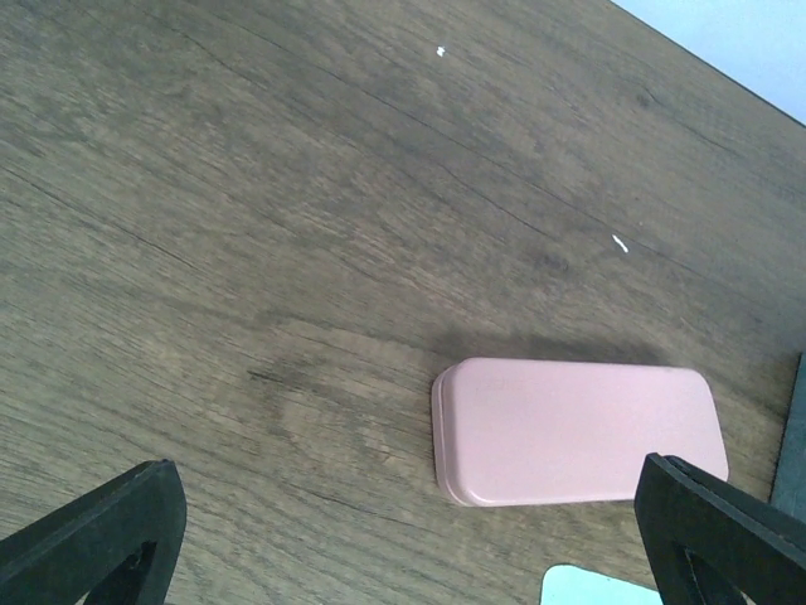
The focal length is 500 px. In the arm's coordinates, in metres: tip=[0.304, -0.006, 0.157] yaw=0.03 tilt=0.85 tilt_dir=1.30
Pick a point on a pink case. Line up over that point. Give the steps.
Pink case: pixel (527, 431)
Going straight down, the gripper lands at: (311, 492)
Gap right in the image: about 0.097 m
Gap up in the image: about 0.026 m
Image right, in the arm's axes = (cos(yaw), sin(yaw)) = (cos(0.03), sin(0.03)) = (1.000, 0.030)
Image up, in the arm's axes = (-sin(yaw), cos(yaw)) = (-0.030, 1.000)
Move = gap right * image right + gap up * image up = 0.097 * (1.000, 0.030) + 0.026 * (-0.030, 1.000) = (0.096, 0.029) m
Goal = tip + move = (0.304, -0.006) + (0.096, 0.029) = (0.400, 0.023) m
Distance to move = sqrt(0.096^2 + 0.029^2) = 0.100 m
Lined up to begin with (within 0.02 m)? 0.100 >= 0.02, so no
